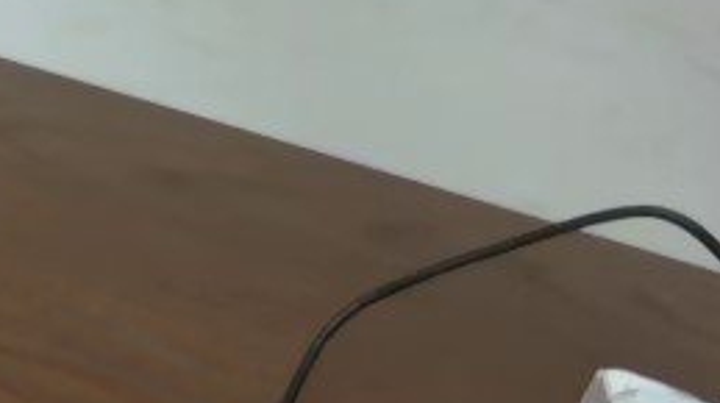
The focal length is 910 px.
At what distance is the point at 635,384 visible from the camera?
1.276 feet

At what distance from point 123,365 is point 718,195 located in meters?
0.42

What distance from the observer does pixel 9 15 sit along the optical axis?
610mm

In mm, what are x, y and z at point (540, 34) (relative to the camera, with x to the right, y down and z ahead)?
(109, -103, 588)

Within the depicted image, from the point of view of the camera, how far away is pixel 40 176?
49.4cm

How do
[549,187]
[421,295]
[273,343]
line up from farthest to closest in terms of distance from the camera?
[549,187]
[421,295]
[273,343]

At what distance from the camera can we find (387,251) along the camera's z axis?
531 mm

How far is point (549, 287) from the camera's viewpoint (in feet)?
1.80

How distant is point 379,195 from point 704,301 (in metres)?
0.21

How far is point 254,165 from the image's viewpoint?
585 millimetres

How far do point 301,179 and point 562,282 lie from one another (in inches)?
6.74

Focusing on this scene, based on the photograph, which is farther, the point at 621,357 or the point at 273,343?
the point at 621,357

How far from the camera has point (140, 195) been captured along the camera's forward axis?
50.7 centimetres

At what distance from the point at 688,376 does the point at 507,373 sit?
11.2cm

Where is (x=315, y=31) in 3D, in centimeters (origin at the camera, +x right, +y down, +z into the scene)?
(-3.1, -11.1, 59.8)

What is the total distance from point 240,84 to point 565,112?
0.701ft

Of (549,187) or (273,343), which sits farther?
(549,187)

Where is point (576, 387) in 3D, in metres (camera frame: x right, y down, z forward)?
(0.105, 0.092, 0.462)

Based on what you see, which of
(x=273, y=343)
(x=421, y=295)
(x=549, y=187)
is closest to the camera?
(x=273, y=343)

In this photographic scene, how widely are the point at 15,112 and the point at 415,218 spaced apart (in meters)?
0.26

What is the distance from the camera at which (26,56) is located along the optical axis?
621mm

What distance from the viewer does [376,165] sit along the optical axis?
0.63 metres

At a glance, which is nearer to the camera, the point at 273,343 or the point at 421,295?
the point at 273,343
